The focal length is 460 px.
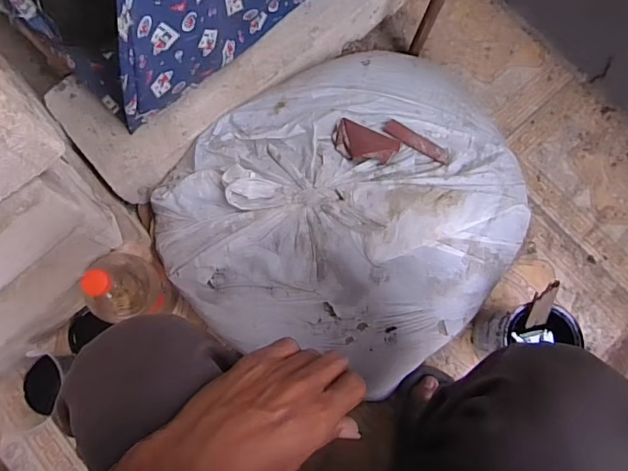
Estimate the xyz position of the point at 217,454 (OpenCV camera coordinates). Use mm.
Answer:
(-54, 121, 254)

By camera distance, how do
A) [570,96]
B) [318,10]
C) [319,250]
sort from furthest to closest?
[570,96] → [318,10] → [319,250]

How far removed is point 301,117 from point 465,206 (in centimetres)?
26.6

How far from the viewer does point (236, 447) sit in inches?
10.16

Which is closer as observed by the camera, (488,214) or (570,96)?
(488,214)

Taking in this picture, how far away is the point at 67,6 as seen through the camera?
587 mm

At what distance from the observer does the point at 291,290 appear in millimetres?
629

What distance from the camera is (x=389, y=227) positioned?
623 millimetres

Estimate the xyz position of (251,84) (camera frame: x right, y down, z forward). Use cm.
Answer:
(-9.6, -23.3, 70.5)

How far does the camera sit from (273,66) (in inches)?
27.89

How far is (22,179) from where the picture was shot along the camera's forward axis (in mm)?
445

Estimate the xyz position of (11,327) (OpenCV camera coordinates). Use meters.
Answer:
(-0.405, 0.123, 0.611)

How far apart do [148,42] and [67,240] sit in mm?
252

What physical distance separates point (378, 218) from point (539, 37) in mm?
503

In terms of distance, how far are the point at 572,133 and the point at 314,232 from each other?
50.1 cm

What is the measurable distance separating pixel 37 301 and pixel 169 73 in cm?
34.0

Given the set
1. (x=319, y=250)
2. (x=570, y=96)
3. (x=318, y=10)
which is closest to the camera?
(x=319, y=250)

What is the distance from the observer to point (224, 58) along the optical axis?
65.2 cm

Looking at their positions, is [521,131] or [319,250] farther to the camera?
[521,131]

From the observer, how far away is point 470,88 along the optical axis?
31.79 inches

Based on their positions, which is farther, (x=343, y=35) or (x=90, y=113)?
(x=343, y=35)

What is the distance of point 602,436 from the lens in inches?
10.83

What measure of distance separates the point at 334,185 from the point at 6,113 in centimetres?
39.0
